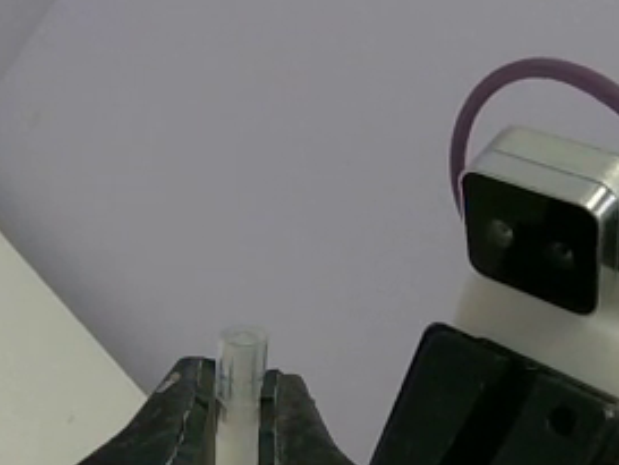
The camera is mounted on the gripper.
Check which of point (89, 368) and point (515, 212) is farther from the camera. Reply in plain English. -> Point (89, 368).
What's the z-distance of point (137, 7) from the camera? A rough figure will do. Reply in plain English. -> Roughly 91 cm.
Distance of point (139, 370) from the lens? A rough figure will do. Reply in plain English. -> Depth: 92 cm.
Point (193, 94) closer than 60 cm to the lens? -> no
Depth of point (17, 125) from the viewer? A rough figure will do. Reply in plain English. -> Estimated at 96 cm.
